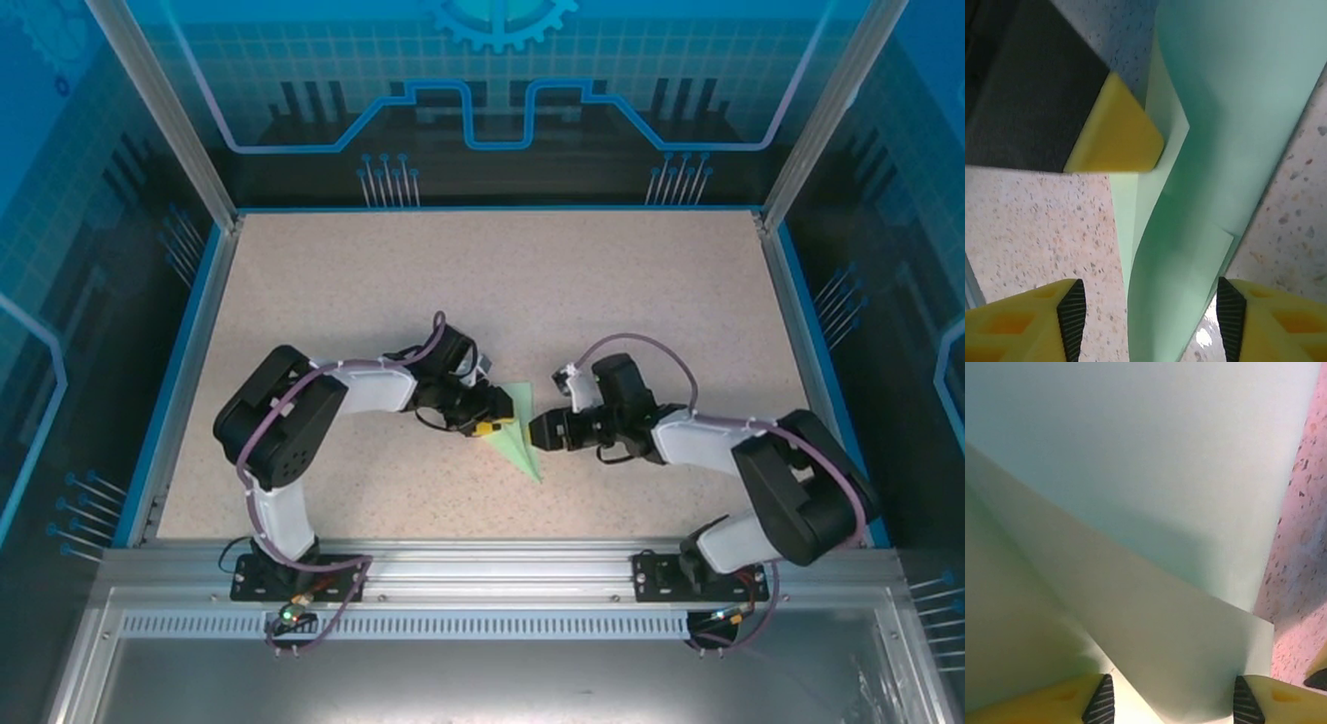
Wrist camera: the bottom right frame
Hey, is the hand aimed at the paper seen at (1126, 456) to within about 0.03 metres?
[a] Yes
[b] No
b
